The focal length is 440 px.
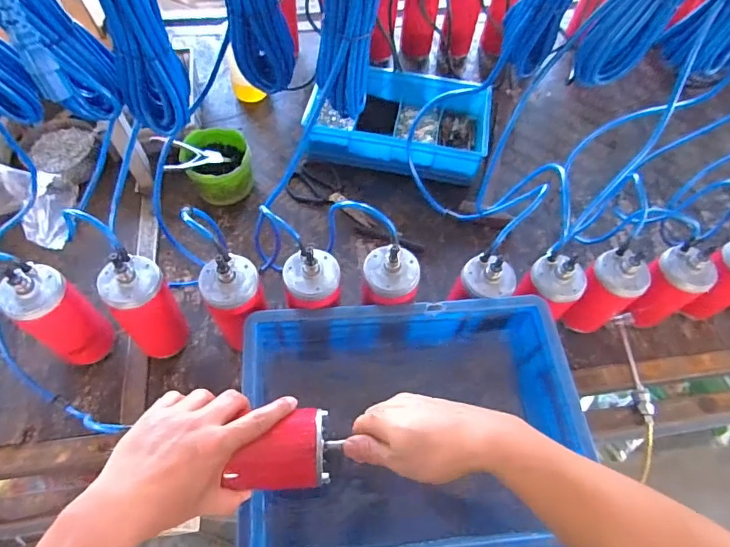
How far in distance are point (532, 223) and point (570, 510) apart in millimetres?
609

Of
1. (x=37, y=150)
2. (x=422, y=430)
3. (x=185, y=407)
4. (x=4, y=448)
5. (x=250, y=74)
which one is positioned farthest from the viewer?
(x=37, y=150)

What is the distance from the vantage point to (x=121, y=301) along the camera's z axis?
0.53m

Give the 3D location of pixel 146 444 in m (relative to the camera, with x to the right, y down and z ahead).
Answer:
(-0.183, 0.144, 0.359)

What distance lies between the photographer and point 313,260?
1.816ft

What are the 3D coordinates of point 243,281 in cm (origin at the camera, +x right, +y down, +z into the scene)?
(-15.5, 1.1, 55.7)

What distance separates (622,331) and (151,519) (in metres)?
0.71

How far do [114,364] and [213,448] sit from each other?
37.3 cm

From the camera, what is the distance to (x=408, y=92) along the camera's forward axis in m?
0.91

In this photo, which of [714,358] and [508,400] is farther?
[714,358]

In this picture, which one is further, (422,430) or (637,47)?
(637,47)

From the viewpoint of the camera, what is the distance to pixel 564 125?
3.187ft

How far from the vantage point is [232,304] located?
0.55 meters

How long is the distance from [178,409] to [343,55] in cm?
36.6

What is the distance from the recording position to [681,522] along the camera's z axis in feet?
0.99

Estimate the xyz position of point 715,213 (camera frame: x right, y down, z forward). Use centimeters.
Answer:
(66.6, -11.2, 86.1)

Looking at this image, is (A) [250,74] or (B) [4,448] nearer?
(A) [250,74]

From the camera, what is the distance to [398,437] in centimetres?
36.9

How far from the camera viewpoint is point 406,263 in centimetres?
58.3

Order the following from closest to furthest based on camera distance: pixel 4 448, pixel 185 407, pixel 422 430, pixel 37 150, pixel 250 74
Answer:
pixel 422 430 < pixel 185 407 < pixel 250 74 < pixel 4 448 < pixel 37 150

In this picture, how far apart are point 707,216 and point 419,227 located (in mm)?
565

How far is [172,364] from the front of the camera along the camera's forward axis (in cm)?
66.4

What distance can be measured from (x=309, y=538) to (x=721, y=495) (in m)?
1.22
